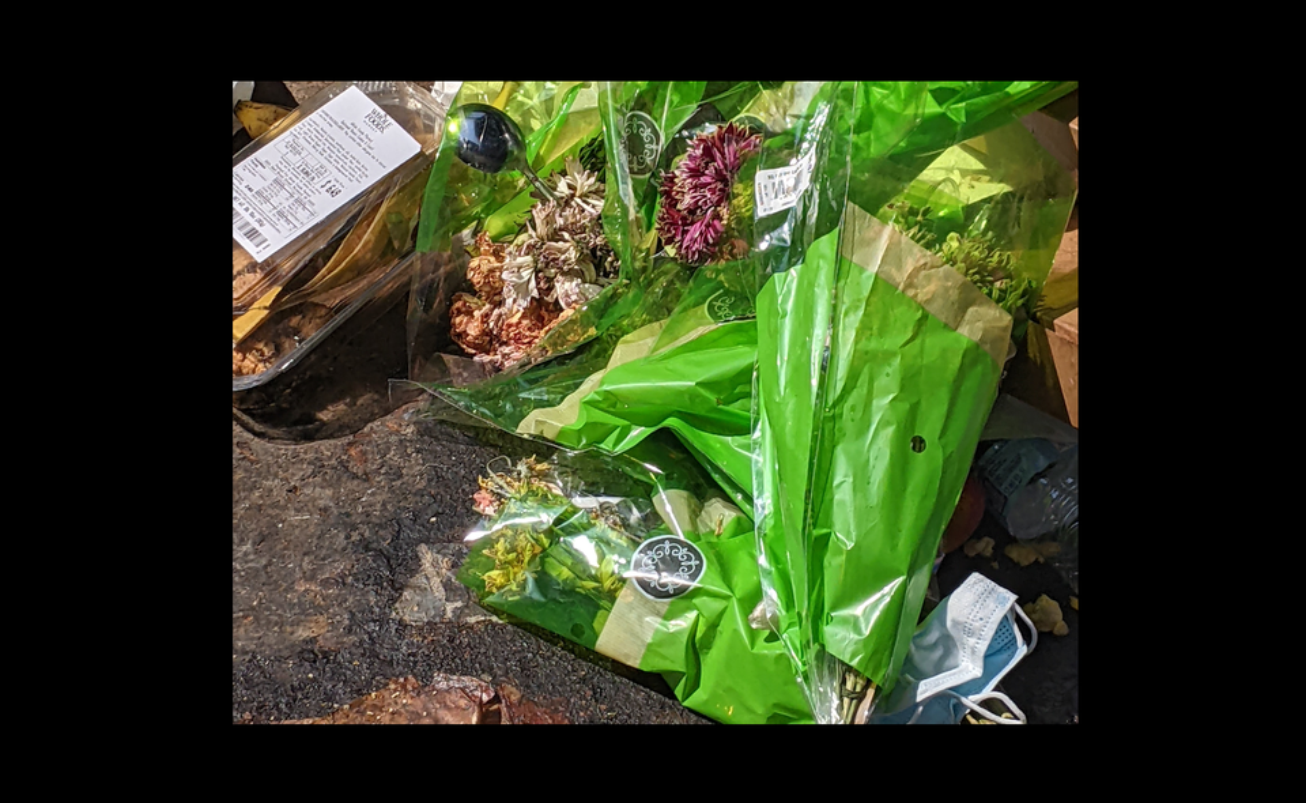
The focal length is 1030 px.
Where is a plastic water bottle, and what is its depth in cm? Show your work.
Location: (1037, 496)
Opposite edges: (1010, 441), (1078, 592)
Apparent size = sqrt((1078 - 1010)^2 + (592 - 441)^2) = 166 px
Actual size: about 13.2 cm
Depth = focal length * actual size / apparent size = 1030 * 13.2 / 166 = 81.9 cm
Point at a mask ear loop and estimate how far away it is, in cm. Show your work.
Location: (1000, 694)
Opposite edges: (984, 717), (1033, 622)
Apparent size = sqrt((1033 - 984)^2 + (717 - 622)^2) = 107 px
Actual size: about 7.9 cm
Depth = focal length * actual size / apparent size = 1030 * 7.9 / 107 = 76.0 cm
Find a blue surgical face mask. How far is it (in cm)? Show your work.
Location: (959, 659)
Opposite edges: (901, 723), (1015, 595)
Apparent size = sqrt((1015 - 901)^2 + (723 - 595)^2) = 171 px
Actual size: about 12.6 cm
Depth = focal length * actual size / apparent size = 1030 * 12.6 / 171 = 75.9 cm
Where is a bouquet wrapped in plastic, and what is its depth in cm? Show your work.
Location: (821, 343)
Opposite edges: (815, 719), (891, 87)
Apparent size = sqrt((891 - 815)^2 + (719 - 87)^2) = 637 px
Actual size: about 44.1 cm
Depth = focal length * actual size / apparent size = 1030 * 44.1 / 637 = 71.3 cm
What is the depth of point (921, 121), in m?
0.72
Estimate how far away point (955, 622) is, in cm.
76.5
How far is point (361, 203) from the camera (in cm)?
97.5
